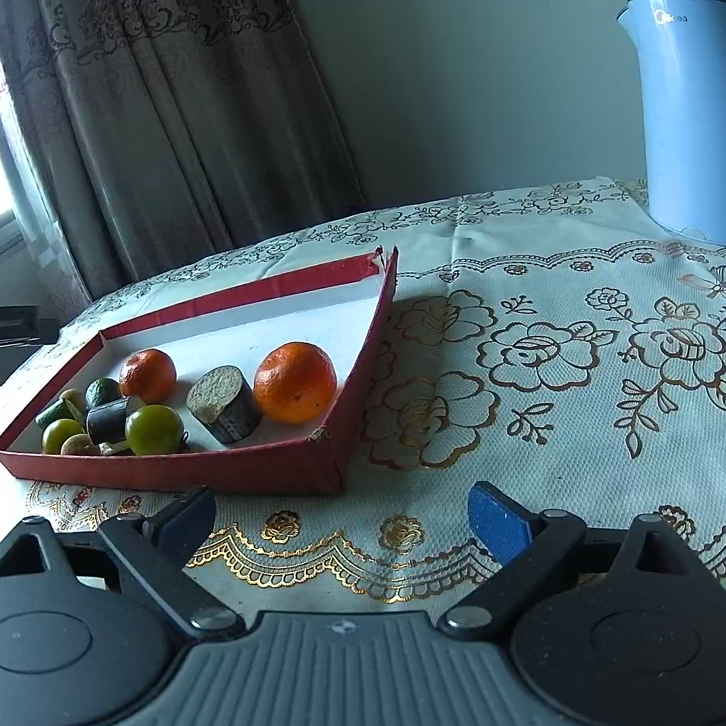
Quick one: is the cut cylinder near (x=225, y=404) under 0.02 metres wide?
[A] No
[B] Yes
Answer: A
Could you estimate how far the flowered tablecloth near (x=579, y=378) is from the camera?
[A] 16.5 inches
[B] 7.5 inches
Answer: B
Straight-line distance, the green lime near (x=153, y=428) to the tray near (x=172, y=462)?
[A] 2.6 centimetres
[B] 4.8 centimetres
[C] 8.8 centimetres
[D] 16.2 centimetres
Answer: B
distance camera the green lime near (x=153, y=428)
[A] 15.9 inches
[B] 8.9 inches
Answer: B
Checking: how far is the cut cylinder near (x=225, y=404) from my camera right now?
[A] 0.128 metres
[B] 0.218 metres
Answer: B
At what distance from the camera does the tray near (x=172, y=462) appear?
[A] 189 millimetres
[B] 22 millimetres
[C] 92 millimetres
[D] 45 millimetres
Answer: A
